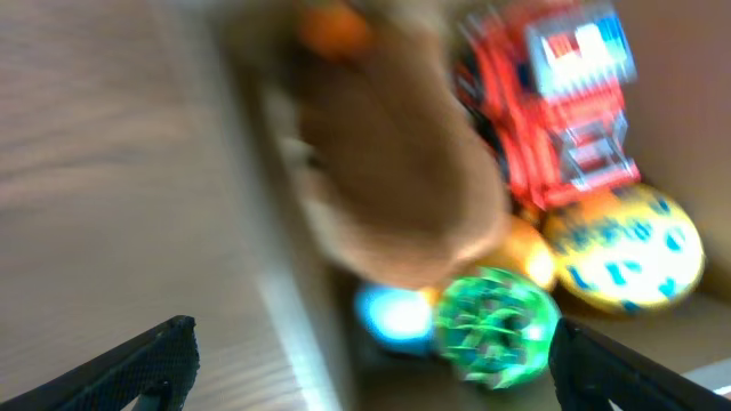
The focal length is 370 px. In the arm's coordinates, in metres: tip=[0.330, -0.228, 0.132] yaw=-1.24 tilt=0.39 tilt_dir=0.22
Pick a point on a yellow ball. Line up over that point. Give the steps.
Yellow ball: pixel (623, 238)
Where the gripper would land: (355, 244)
Gap right in the image ≈ 0.124 m
Gap up in the image ≈ 0.014 m
Image right, in the arm's axes = (cos(yaw), sin(yaw)) = (cos(-1.24), sin(-1.24)) = (0.325, -0.946)
Image up, in the arm's axes = (-sin(yaw), cos(yaw)) = (0.946, 0.325)
Move = gap right · image right + gap up · image up = 0.124 · (0.325, -0.946) + 0.014 · (0.946, 0.325) = (0.054, -0.113) m
Target = tip + move = (0.330, -0.228) + (0.054, -0.113) = (0.384, -0.341) m
Distance to move = √(0.054² + (-0.113)²) = 0.125 m
Lined up before moving (within 0.02 m)? 0.125 ≥ 0.02, so no
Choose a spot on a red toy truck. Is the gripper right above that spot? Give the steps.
Red toy truck: pixel (546, 66)
Where the gripper would land: (355, 244)
Gap right in the image ≈ 0.085 m
Gap up in the image ≈ 0.093 m
Image right, in the arm's axes = (cos(yaw), sin(yaw)) = (cos(-1.24), sin(-1.24)) = (0.325, -0.946)
Image up, in the arm's axes = (-sin(yaw), cos(yaw)) = (0.946, 0.325)
Move = gap right · image right + gap up · image up = 0.085 · (0.325, -0.946) + 0.093 · (0.946, 0.325) = (0.116, -0.050) m
Target = tip + move = (0.330, -0.228) + (0.116, -0.050) = (0.446, -0.278) m
Distance to move = √(0.116² + (-0.050)²) = 0.126 m
Lined up (within 0.02 m)? 0.126 ≥ 0.02, so no
